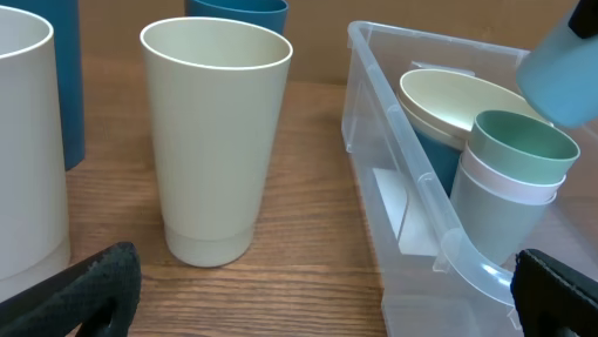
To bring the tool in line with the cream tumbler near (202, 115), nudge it left.
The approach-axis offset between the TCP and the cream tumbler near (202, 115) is 121 mm.
